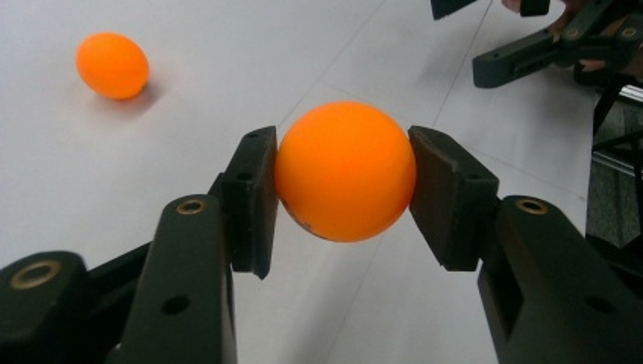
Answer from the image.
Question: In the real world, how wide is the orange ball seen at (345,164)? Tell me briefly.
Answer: For the orange ball seen at (345,164), the width is 4.4 centimeters.

